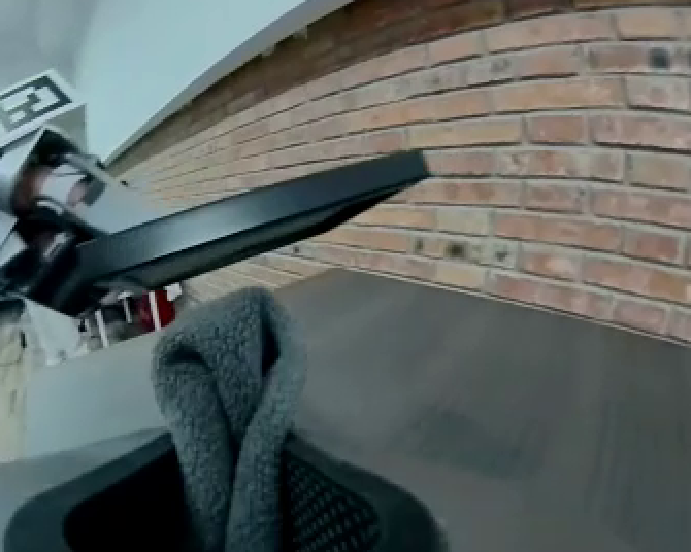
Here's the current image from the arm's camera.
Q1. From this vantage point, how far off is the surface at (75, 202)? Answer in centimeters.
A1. 13.9 centimeters

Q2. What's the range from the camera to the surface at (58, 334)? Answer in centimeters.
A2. 146.0 centimeters

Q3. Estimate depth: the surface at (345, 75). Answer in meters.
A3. 0.762 meters

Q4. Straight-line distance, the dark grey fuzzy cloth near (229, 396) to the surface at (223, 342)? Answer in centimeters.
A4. 1.7 centimeters

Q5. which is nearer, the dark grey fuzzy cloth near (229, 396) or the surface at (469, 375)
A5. The dark grey fuzzy cloth near (229, 396)

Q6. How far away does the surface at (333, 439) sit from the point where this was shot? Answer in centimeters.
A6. 32.1 centimeters

